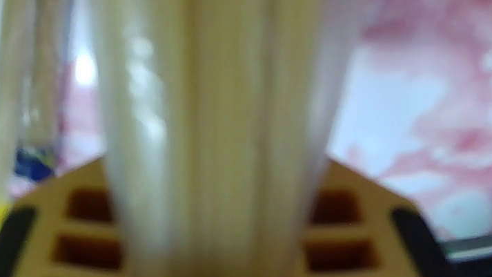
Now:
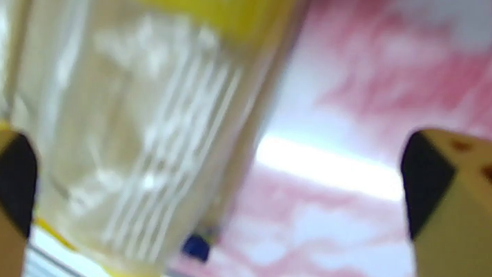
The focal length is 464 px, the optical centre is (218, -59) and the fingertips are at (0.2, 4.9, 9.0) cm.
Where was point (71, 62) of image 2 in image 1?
out of view
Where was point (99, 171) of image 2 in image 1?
out of view
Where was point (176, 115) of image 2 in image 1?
out of view
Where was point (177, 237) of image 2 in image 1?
[5, 157]
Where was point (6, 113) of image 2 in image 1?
out of view
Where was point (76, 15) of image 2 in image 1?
out of view
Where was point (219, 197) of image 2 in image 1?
[37, 110]
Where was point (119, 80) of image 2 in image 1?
out of view
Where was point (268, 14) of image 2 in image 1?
out of view
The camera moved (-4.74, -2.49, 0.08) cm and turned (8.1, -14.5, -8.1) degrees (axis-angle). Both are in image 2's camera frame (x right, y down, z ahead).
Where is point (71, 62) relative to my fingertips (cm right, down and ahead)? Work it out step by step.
In image 1: out of view, so can't triangulate
Estimated depth ≈ 20.9 cm
Right of the camera ≈ -7.1 cm
Down from the camera ≈ 5.8 cm
Offset = (right, down, depth) − fingertips = (-7.1, 5.8, 20.9) − (0.2, 4.9, 9.0) = (-7.3, 0.9, 11.9) cm
Between the fingers? no
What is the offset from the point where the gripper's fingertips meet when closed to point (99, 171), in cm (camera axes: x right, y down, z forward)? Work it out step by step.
In image 1: out of view, so can't triangulate
Estimated depth ≈ 17.8 cm
Right of the camera ≈ -5.2 cm
Down from the camera ≈ 10.1 cm
Offset = (right, down, depth) − fingertips = (-5.2, 10.1, 17.8) − (0.2, 4.9, 9.0) = (-5.4, 5.2, 8.8) cm
Between the fingers? no
